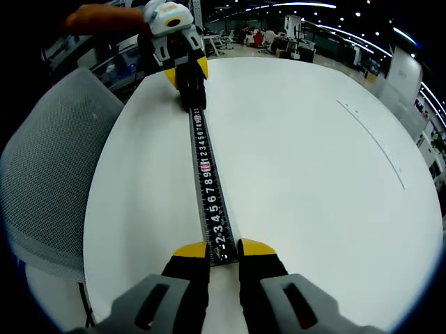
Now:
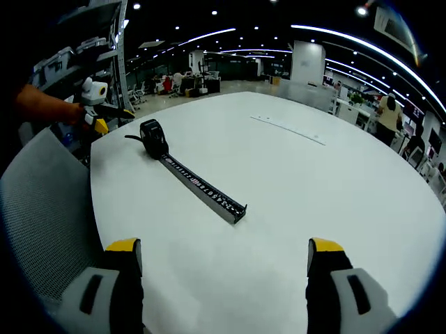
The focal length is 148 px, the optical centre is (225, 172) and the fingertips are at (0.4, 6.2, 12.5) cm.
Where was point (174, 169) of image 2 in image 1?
[194, 134]
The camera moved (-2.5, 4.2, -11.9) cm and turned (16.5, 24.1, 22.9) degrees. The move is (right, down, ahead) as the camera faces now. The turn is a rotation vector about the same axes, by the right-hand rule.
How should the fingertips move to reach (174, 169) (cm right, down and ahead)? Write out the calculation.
In image 1: (194, 134)
Lens distortion: small
With the camera's turn undone = (194, 134) rotated by (-16.5, -24.1, -22.9) degrees = (114, 206)
Shift in x = 114 − 174 = -60 px
Pixels from centre = 114 − 225 = -111 px
Depth = (focal length × move right − pixels from centre × move ahead) ÷ shift = (148 × (-2.5) − (-111) × (-11.9)) ÷ (-60) = (-370 − 1320.9) ÷ (-60) = -1690.9 ÷ (-60) = 28.2 cm
Right of the camera ≈ -10.1 cm
Down from the camera ≈ -0.5 cm
From the fingertips = (right, down, depth) − fingertips = (-10.1, -0.5, 28.2) − (0.4, 6.2, 12.5) = (-10.5, -6.7, 15.7) cm
Between the fingers? no
